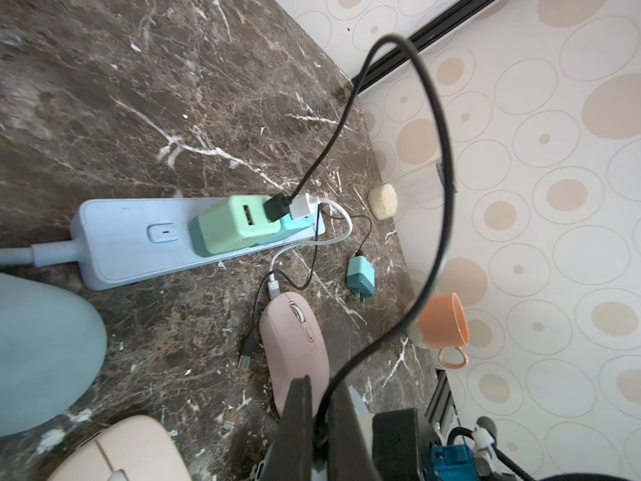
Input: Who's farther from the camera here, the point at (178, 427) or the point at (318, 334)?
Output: point at (318, 334)
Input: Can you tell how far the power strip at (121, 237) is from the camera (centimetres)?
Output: 14.6
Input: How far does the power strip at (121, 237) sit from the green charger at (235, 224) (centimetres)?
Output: 6.1
